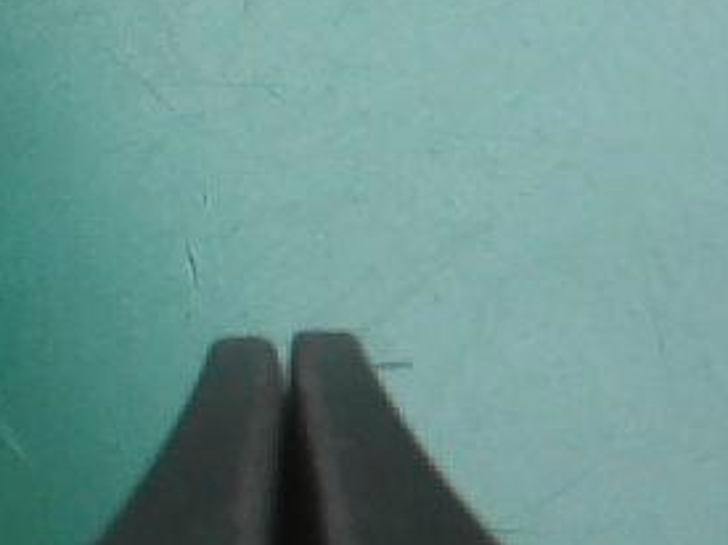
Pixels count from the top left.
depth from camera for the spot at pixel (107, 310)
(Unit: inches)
11.5 inches.
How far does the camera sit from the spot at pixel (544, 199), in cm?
30.4 centimeters.
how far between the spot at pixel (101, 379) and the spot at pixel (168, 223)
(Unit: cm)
3.8 centimeters.
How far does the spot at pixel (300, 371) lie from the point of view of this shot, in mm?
109 millimeters.
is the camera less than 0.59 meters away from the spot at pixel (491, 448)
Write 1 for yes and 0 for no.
1
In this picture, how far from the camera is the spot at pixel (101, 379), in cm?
28.8 centimeters.
